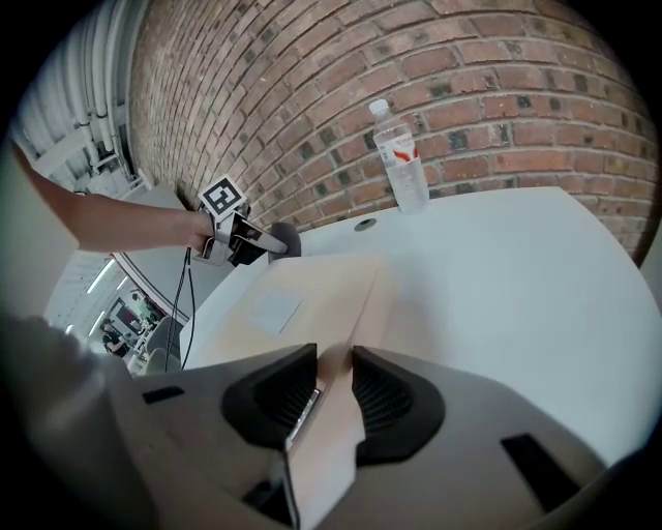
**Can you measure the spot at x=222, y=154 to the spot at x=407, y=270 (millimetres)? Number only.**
768

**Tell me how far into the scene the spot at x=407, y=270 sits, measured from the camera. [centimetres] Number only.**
20.7

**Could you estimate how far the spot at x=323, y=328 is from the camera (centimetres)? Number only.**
12.5

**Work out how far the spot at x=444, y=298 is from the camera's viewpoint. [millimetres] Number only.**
151

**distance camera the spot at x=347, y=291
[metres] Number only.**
0.138

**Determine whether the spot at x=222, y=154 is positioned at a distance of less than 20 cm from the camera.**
No

